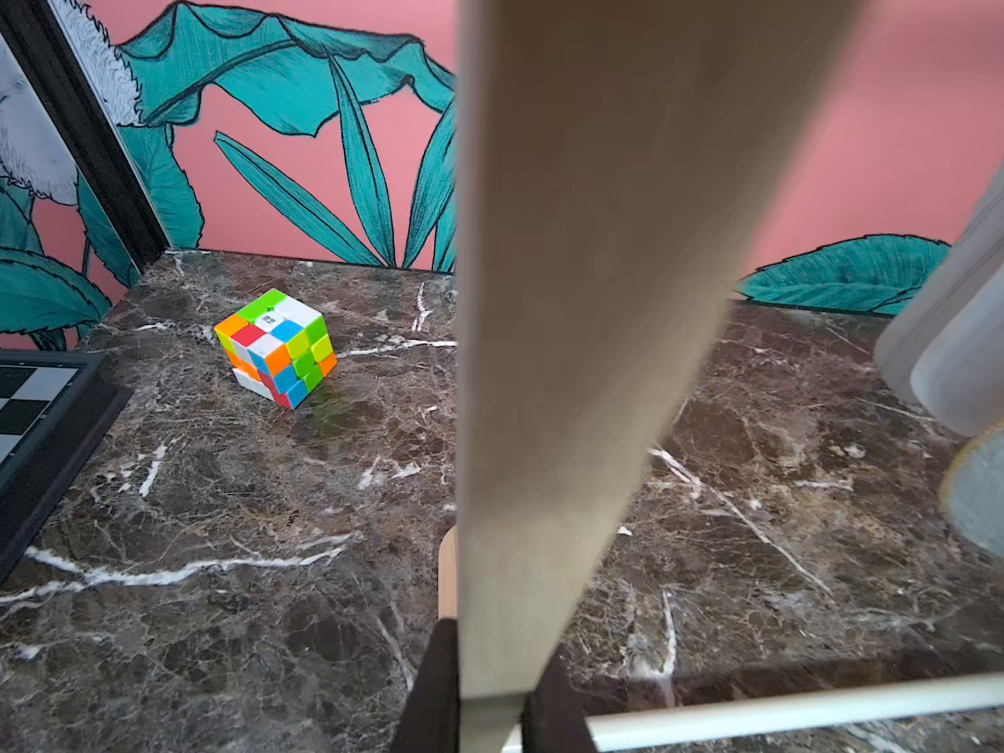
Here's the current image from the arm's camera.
Does the colour cube seen at (273, 336) surpass 43 millimeters in width?
(a) Yes
(b) No
(a) Yes
